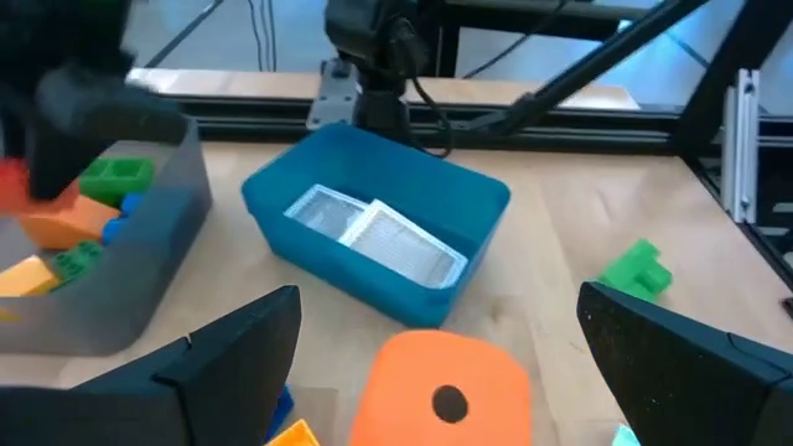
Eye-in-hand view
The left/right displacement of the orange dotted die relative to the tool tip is 0.010m to the right.
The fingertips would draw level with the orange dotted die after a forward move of 0.055m.
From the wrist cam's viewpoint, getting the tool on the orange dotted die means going down.
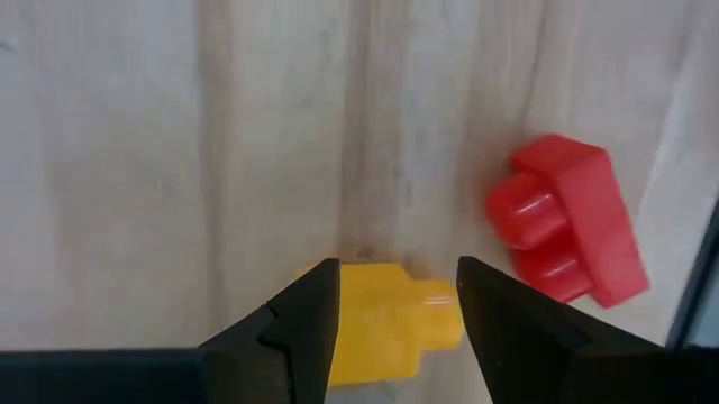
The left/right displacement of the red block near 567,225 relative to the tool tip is 0.061m to the right.
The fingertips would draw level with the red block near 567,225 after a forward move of 0.019m.
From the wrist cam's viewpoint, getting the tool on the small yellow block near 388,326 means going down.
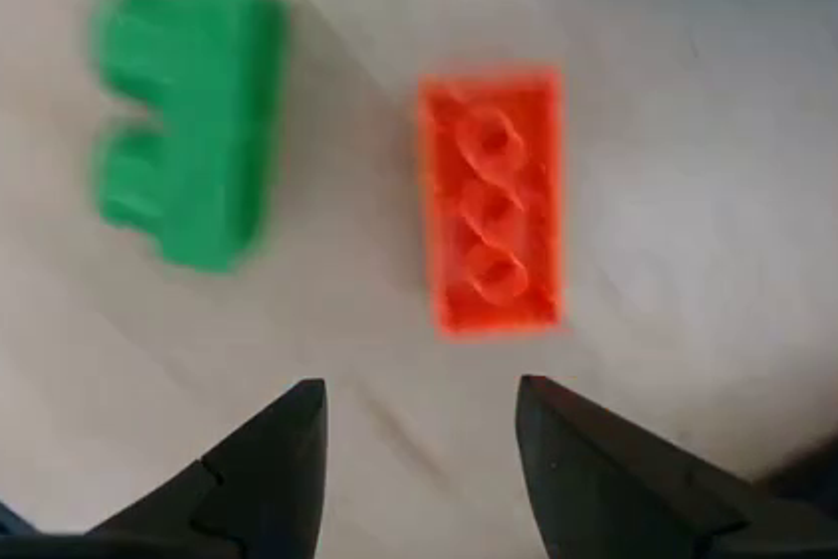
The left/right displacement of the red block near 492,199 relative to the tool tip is 0.022m to the right.
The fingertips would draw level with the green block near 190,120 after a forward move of 0.048m.
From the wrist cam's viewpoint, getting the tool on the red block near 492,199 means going up.
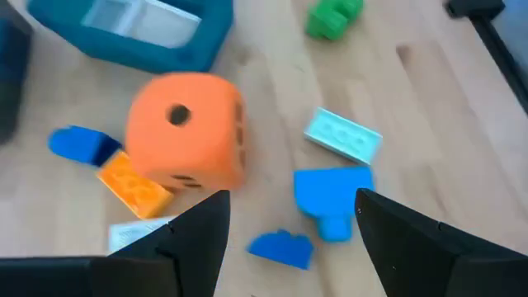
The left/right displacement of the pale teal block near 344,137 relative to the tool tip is 0.062m to the right.
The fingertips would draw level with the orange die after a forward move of 0.088m.
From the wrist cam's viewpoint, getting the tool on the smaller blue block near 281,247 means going down.
